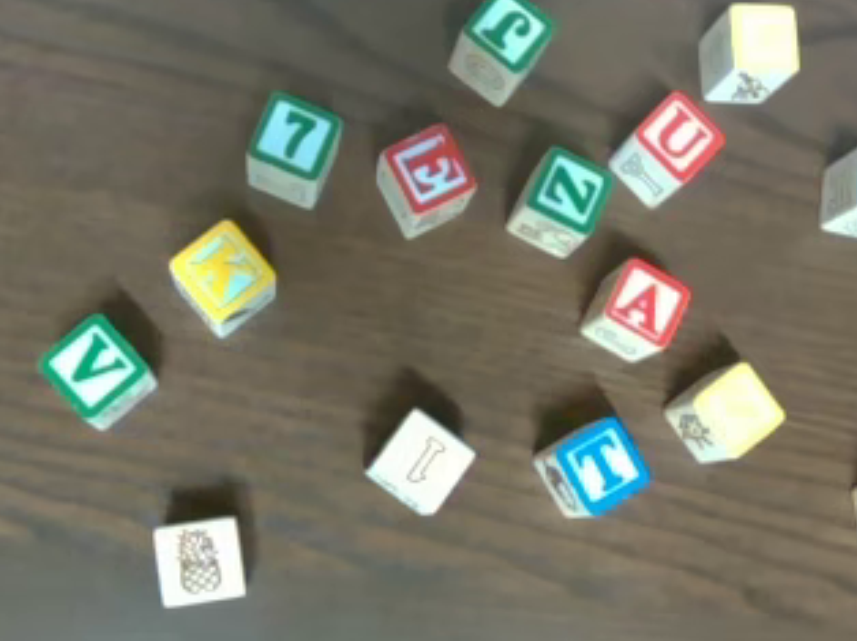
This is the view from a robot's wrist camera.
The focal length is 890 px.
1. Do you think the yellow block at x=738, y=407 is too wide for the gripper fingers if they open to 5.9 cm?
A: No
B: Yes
A: No
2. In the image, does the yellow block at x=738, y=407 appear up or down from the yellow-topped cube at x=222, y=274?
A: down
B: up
A: down
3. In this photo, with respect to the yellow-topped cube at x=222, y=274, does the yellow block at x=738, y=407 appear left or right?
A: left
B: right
B: right
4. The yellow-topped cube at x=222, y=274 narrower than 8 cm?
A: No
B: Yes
B: Yes
